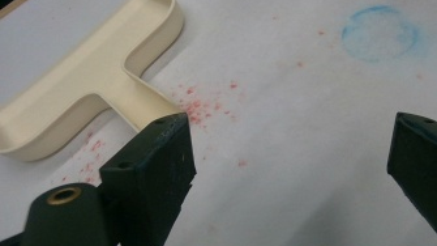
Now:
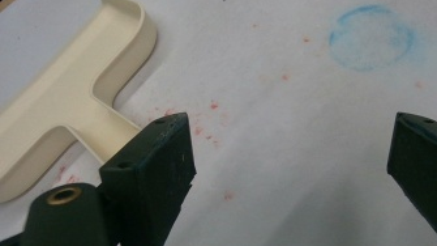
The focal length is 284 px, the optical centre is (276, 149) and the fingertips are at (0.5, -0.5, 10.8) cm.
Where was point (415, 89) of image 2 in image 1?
[416, 80]
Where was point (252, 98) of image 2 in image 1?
[268, 81]
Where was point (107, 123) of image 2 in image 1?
[137, 93]
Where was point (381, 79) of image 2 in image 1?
[386, 69]
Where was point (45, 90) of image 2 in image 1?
[78, 64]
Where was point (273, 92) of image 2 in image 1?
[288, 76]
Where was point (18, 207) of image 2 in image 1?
[48, 166]
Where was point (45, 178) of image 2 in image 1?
[74, 141]
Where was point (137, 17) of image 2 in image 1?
[167, 4]
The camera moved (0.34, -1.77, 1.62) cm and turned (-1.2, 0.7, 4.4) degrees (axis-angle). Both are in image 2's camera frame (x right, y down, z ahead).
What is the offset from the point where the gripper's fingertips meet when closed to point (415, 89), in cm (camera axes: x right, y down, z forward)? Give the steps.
In image 1: (416, 80)
Lens distortion: small
Without the rotation = (416, 80) rotated by (1.2, -0.7, -4.4) degrees = (407, 64)
Shift in y = 64 − 89 = -25 px
Pixels from centre = 64 − 149 = -85 px
Depth = (focal length × move down − pixels from centre × move ahead) / shift = (284 × (-1.77) − (-85) × 1.62) / (-25) = (-502.68 − (-137.7)) / (-25) = -364.98 / (-25) = 14.6 cm
Right of the camera = (x − centre x) × depth / focal length = (415 − 276) × 14.6 / 284 = 7.1 cm
Down from the camera = (y − centre y) × depth / focal length = (89 − 149) × 14.6 / 284 = -3.1 cm
From the fingertips = (right, down, depth) − fingertips = (7.1, -3.1, 14.6) − (0.5, -0.5, 10.8) = (6.6, -2.6, 3.8) cm
Between the fingers? no
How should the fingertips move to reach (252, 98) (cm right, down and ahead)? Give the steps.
In image 1: (268, 81)
Lens distortion: small
Without the rotation = (268, 81) rotated by (1.2, -0.7, -4.4) degrees = (259, 76)
Shift in y = 76 − 98 = -22 px
Pixels from centre = 76 − 149 = -73 px
Depth = (focal length × move down − pixels from centre × move ahead) / shift = (284 × (-1.77) − (-73) × 1.62) / (-22) = (-502.68 − (-118.26)) / (-22) = -384.42 / (-22) = 17.5 cm
Right of the camera = (x − centre x) × depth / focal length = (252 − 276) × 17.5 / 284 = -1.5 cm
Down from the camera = (y − centre y) × depth / focal length = (98 − 149) × 17.5 / 284 = -3.1 cm
From the fingertips = (right, down, depth) − fingertips = (-1.5, -3.1, 17.5) − (0.5, -0.5, 10.8) = (-2.0, -2.6, 6.7) cm
Between the fingers? no
